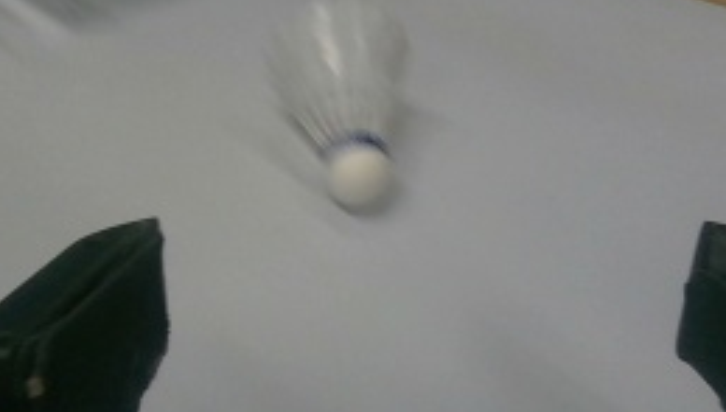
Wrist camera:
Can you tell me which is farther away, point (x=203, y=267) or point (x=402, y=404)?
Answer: point (x=203, y=267)
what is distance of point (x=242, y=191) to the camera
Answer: 0.25 meters
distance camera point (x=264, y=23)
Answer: 0.37 meters
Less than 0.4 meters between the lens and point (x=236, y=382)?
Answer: yes
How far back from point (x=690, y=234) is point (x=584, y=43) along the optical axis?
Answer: 0.12 meters
